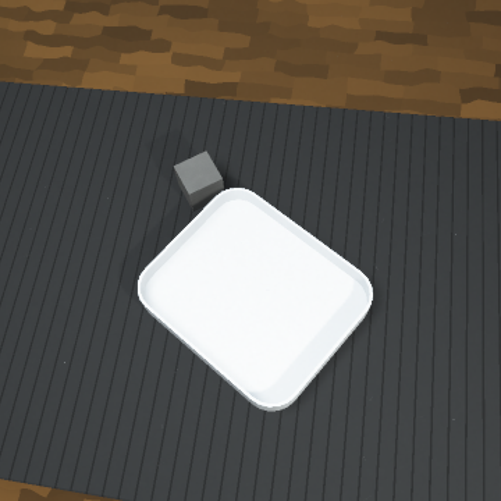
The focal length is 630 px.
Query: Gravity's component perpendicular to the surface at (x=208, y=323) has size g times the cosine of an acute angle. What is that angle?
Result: 0 deg.
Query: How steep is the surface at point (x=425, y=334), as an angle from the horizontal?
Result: 0 deg.
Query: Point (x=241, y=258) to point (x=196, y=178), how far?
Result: 12.1 cm.
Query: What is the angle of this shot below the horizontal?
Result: 66 deg.
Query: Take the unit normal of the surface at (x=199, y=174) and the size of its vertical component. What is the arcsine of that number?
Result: 90 deg.
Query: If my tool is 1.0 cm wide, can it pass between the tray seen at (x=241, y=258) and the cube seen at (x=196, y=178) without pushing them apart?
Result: No.
